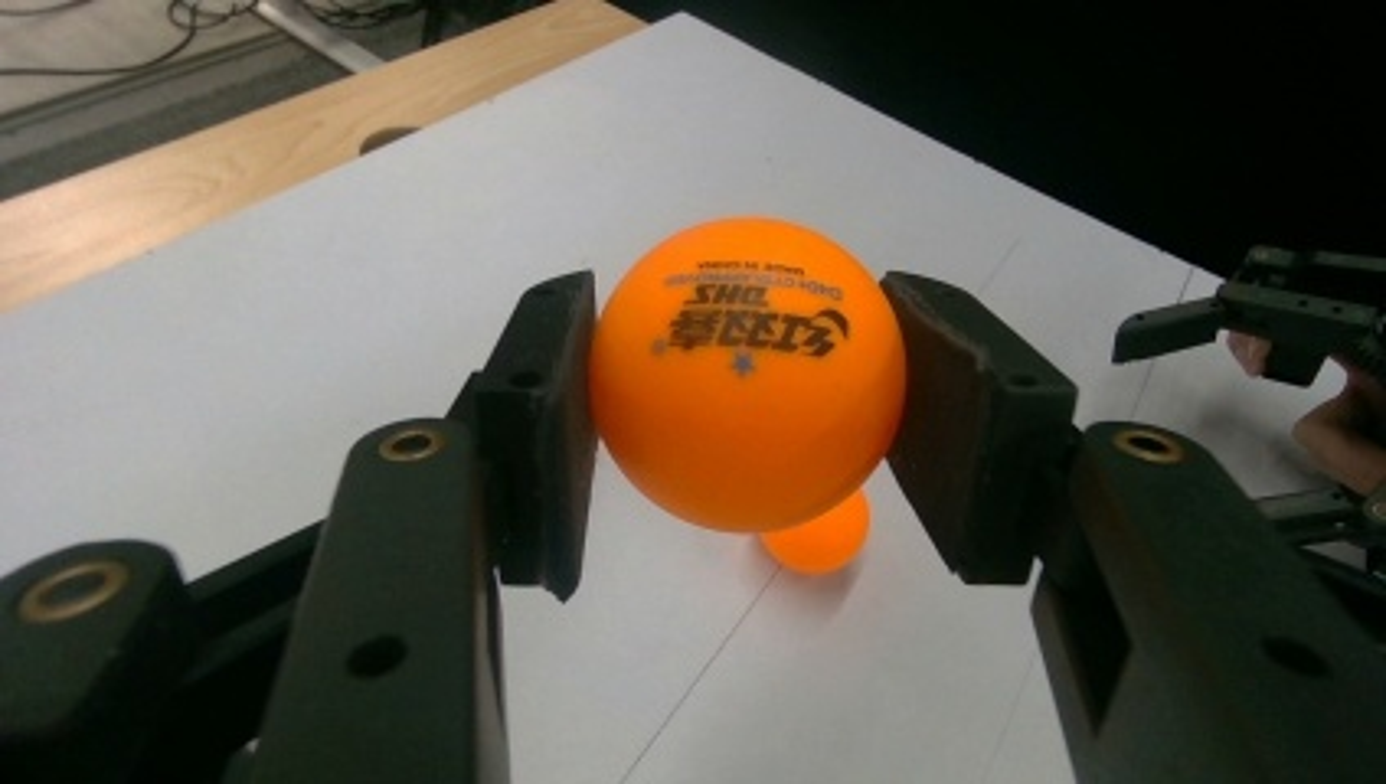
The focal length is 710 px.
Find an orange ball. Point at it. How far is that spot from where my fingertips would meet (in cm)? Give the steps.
Where the fingertips would meet: at (723, 361), depth ~ 10.8 cm
Orange ball: at (815, 547), depth ~ 24.0 cm
Ahead = object depth - fingertip depth = 24.0 - 10.8 = 13.2 cm
Right of the fingertips ~ 3.7 cm
Down from the fingertips ~ 5.7 cm
Distance = sqrt(ahead**2 + right**2 + down**2) = sqrt(13.2**2 + 3.7**2 + 5.7**2) = 14.8 cm
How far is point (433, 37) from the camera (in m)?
1.771
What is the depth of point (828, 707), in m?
0.235
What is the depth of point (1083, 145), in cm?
85.4
